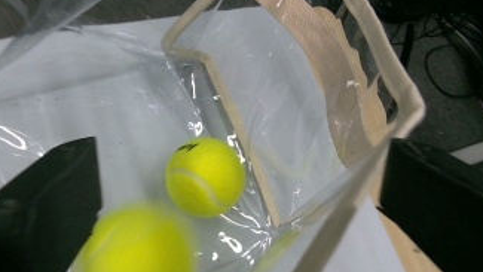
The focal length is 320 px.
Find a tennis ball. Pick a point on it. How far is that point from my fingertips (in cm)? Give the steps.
Where the fingertips would meet: pixel (239, 150), depth ≈ 11.2 cm
Tennis ball: pixel (204, 168), depth ≈ 25.0 cm
Forward = object depth − fingertip depth = 25.0 − 11.2 = 13.8 cm
Right of the fingertips ≈ -1.6 cm
Down from the fingertips ≈ 2.2 cm
Straight-line distance = √(forward² + right² + down²) = √(13.8² + (-1.6)² + 2.2²) = 14.1 cm
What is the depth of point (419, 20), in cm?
145.9
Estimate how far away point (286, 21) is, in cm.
24.9
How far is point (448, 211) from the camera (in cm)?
7.0
